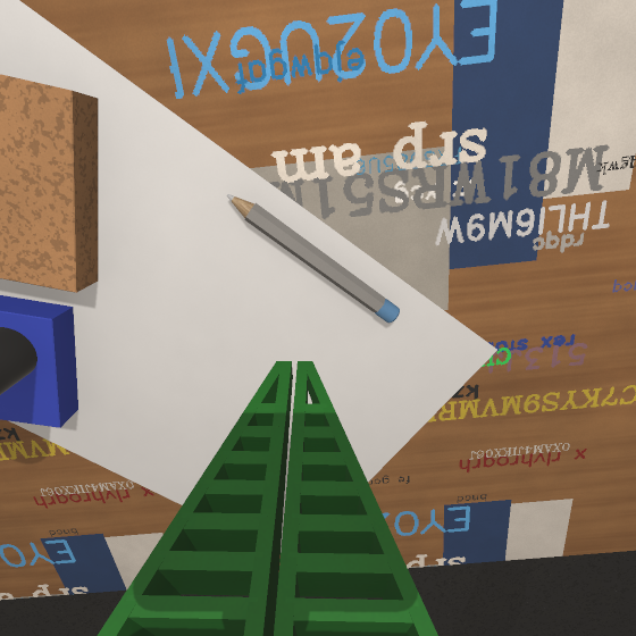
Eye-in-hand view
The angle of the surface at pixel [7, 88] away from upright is 90°.
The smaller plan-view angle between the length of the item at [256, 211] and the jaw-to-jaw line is 37°.
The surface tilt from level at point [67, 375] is 90°.
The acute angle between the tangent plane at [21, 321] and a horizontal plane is 1°.
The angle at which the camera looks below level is 68°.
